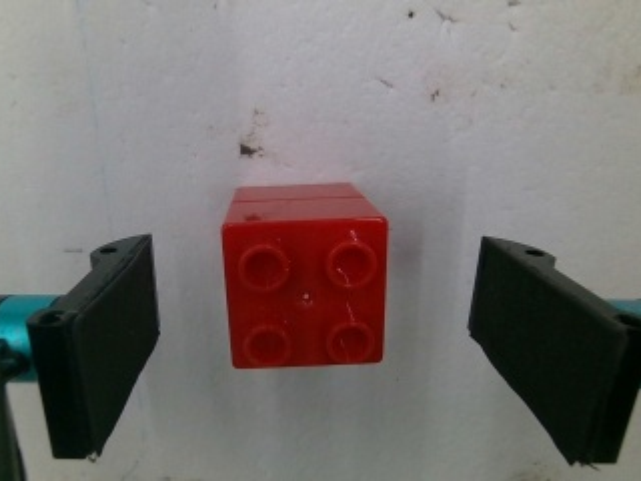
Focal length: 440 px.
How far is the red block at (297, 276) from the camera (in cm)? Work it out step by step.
Actual size ≈ 3.0 cm
Edges: (225, 276), (385, 276)
Apparent size = 385 - 225 = 160 px
Depth = focal length · actual size / apparent size = 440 · 3.0 / 160 = 8.2 cm
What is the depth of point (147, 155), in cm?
11.4
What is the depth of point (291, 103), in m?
0.111
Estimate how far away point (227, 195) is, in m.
0.118
